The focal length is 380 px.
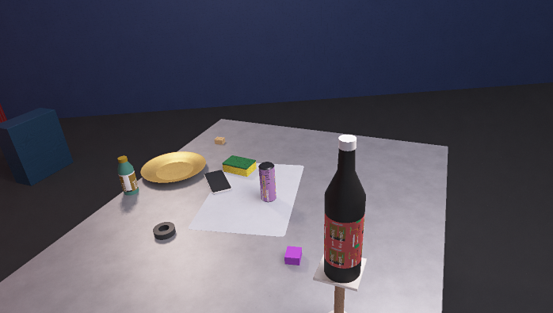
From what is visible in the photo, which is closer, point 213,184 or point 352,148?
point 352,148

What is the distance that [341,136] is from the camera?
0.651 m

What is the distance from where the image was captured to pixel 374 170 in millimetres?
1461

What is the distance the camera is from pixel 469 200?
2531 millimetres

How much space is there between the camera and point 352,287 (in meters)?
0.742

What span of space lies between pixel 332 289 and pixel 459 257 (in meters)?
1.435

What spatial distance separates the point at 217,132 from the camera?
72.91 inches

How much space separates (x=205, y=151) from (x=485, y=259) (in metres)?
1.613

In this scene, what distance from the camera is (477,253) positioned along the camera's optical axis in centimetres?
208.7

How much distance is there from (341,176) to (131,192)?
0.970 meters

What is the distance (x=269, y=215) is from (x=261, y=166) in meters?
0.160

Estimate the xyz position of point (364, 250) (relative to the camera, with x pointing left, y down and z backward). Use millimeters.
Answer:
(-249, 268, -1073)

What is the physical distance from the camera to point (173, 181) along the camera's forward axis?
1.438 meters

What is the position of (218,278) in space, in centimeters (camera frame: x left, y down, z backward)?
(15.3, 32.2, -101.6)

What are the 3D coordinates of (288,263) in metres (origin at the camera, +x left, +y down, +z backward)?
(-0.034, 0.293, -1.043)

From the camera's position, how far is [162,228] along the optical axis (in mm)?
1205

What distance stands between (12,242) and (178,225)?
5.901 feet

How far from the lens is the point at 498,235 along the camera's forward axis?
7.244ft

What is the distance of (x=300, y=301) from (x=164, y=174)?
0.814 m
